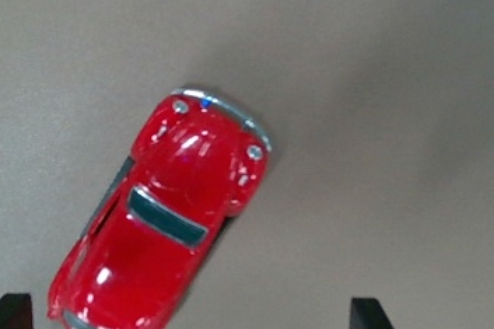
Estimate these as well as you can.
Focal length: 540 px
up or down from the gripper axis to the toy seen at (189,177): up
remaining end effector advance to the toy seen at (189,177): 3.4 cm
